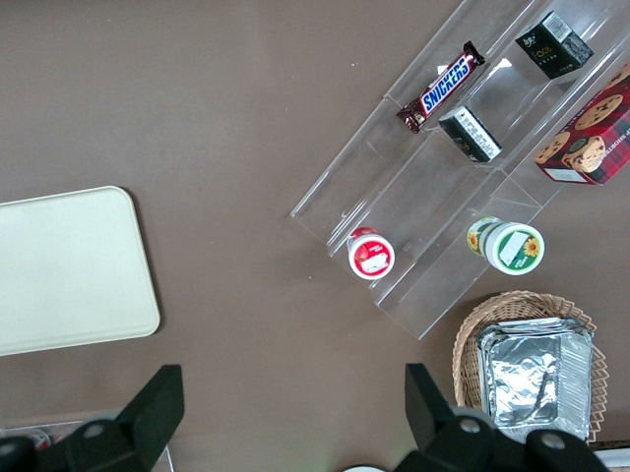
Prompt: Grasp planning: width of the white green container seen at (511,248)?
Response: 49 mm.

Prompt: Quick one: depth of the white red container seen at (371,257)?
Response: 416 mm.

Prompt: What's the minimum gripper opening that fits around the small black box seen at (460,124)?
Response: 34 mm.

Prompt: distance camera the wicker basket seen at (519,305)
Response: 629 mm.

